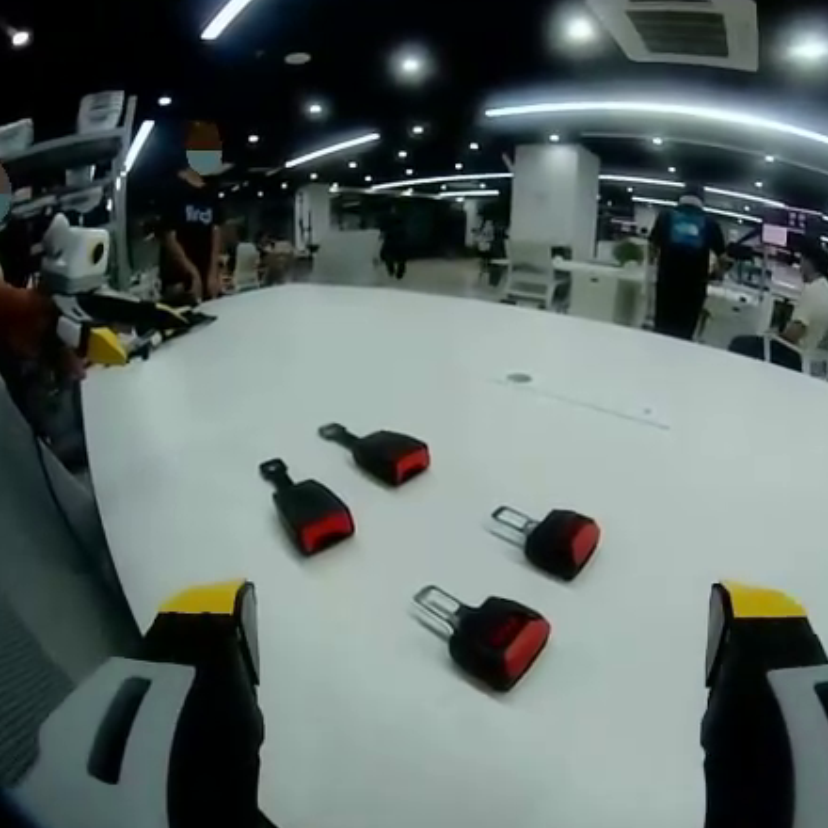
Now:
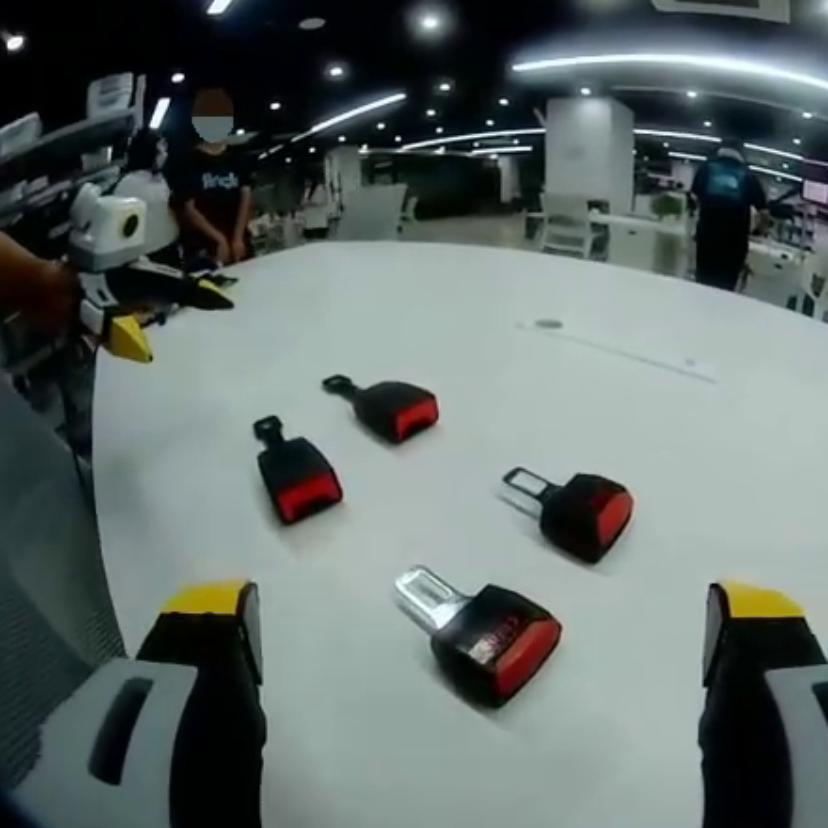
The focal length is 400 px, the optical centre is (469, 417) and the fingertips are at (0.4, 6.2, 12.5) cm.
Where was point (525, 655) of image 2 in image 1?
[526, 648]
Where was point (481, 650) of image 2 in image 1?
[491, 644]
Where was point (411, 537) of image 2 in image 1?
[417, 564]
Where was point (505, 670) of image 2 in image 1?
[511, 659]
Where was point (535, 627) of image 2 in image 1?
[531, 625]
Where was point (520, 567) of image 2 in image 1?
[510, 584]
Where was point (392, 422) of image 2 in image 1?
[391, 468]
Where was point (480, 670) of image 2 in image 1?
[491, 660]
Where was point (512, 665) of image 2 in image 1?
[517, 655]
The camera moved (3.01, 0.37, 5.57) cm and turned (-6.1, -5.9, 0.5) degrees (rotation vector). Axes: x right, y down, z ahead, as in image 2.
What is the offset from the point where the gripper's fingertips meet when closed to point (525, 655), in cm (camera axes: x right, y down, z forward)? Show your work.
Match in image 1: (526, 648)
Lens distortion: large, but it mostly cancels out here
Without the rotation = (526, 648) rotated by (6.1, 5.9, -0.5) degrees = (566, 598)
Shift in y = 598 - 655 = -57 px
Pixels from centre = 598 - 417 = 181 px
Depth = (focal length · move down - pixels from centre · move ahead) / shift = (400 · 0.37 - 181 · 5.57) / (-57) = (148 - 1008.17) / (-57) = -860.17 / (-57) = 15.1 cm
Right of the camera ≈ 2.5 cm
Down from the camera ≈ 10.4 cm
Offset = (right, down, depth) - fingertips = (2.5, 10.4, 15.1) - (0.4, 6.2, 12.5) = (2.1, 4.2, 2.6) cm
Is that point where the fingertips would close? no
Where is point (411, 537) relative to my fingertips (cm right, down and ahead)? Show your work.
Match in image 1: (417, 564)
Lens distortion: small
Without the rotation = (417, 564) rotated by (6.1, 5.9, -0.5) degrees = (461, 517)
Shift in x = 461 - 411 = 50 px
Pixels from centre = 461 - 469 = -8 px
Depth = (focal length · move right - pixels from centre · move ahead) / shift = (400 · 3.01 - (-8) · 5.57) / 50 = (1204 - (-44.56)) / 50 = 1248.56 / 50 = 25.0 cm
Right of the camera ≈ -3.8 cm
Down from the camera ≈ 7.9 cm
Offset = (right, down, depth) - fingertips = (-3.8, 7.9, 25.0) - (0.4, 6.2, 12.5) = (-4.2, 1.7, 12.5) cm
Is that point where the fingertips would close? no
